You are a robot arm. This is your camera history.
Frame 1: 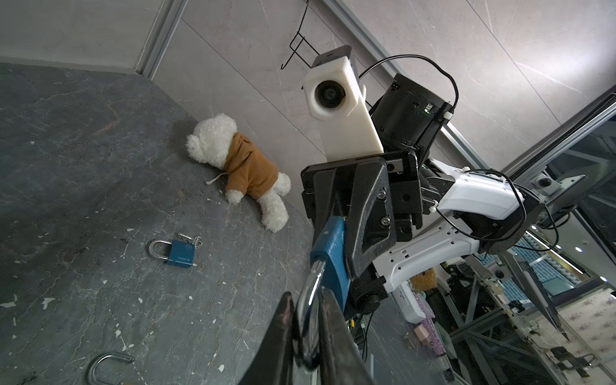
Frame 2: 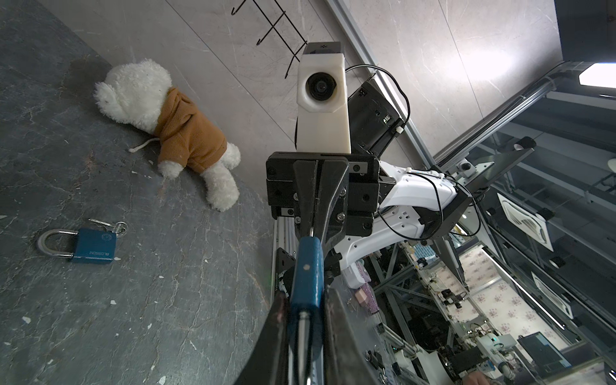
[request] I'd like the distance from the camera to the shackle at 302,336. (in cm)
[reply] About 7.3 cm.
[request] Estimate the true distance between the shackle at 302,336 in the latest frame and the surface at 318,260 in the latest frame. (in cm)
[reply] About 3.2 cm.
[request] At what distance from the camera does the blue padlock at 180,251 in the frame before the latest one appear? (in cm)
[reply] About 33.7 cm.
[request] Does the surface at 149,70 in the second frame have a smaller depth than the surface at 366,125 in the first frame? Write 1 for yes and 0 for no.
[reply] 0
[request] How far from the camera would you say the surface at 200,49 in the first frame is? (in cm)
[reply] About 64.0 cm.
